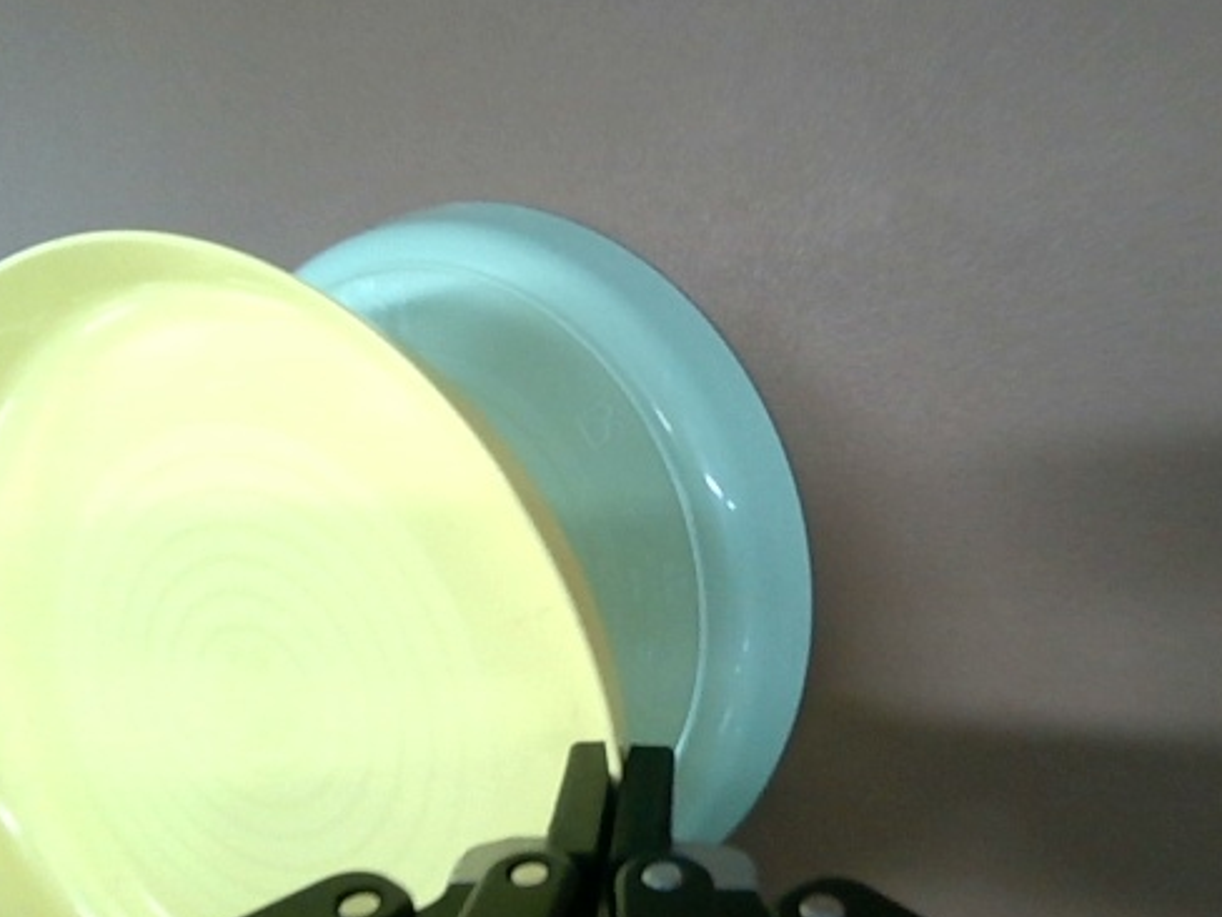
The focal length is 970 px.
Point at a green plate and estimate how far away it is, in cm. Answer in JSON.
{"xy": [687, 502], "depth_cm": 20.6}
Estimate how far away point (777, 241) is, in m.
0.208
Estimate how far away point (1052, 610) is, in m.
0.192
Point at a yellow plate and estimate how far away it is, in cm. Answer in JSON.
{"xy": [209, 605], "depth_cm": 19.8}
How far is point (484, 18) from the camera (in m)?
0.232
